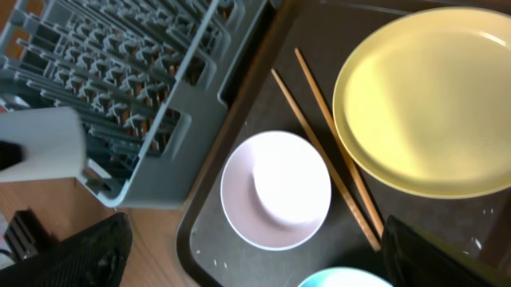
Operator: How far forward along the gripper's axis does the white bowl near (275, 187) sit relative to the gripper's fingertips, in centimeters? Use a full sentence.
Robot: In the gripper's forward direction, the gap from the tips to the white bowl near (275, 187) measures 18.9 centimeters.
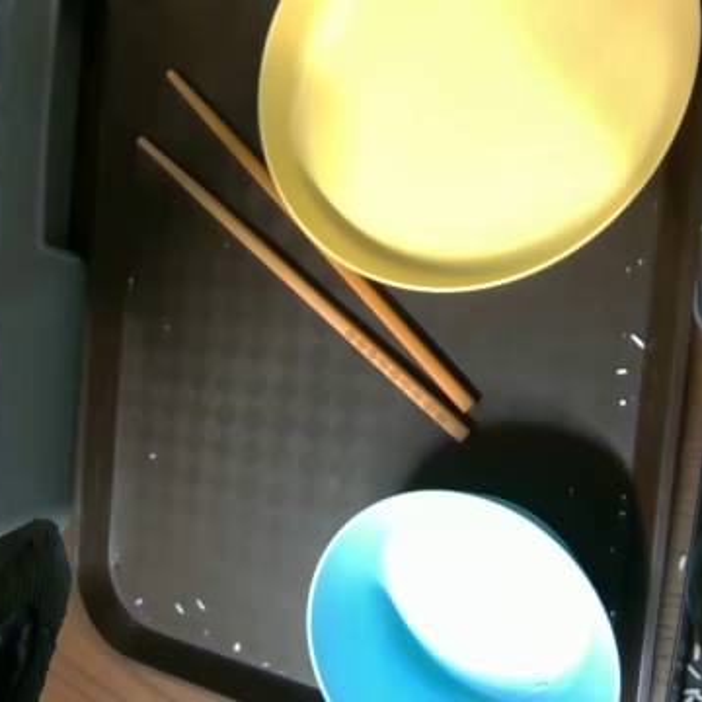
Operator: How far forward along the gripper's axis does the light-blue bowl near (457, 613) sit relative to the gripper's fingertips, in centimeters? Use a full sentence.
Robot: In the gripper's forward direction, the gap from the tips to the light-blue bowl near (457, 613) measures 13.3 centimeters.
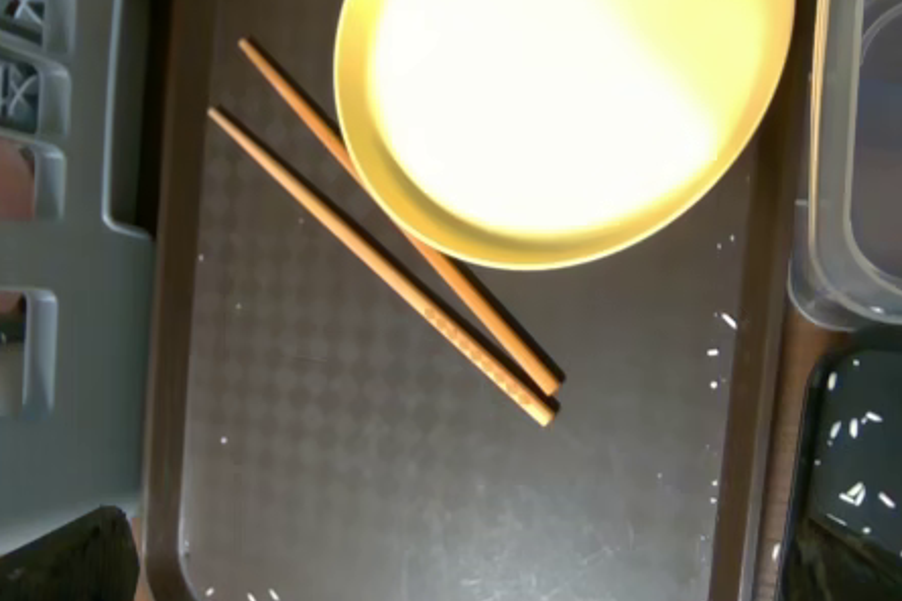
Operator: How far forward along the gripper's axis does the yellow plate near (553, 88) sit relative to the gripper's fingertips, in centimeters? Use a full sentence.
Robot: In the gripper's forward direction, the gap from the tips to the yellow plate near (553, 88) measures 22.2 centimeters.
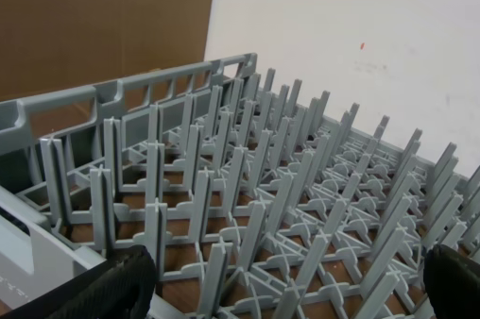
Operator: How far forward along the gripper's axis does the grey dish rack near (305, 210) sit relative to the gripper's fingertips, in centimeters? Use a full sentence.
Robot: In the gripper's forward direction, the gap from the tips to the grey dish rack near (305, 210) measures 22.9 centimeters.
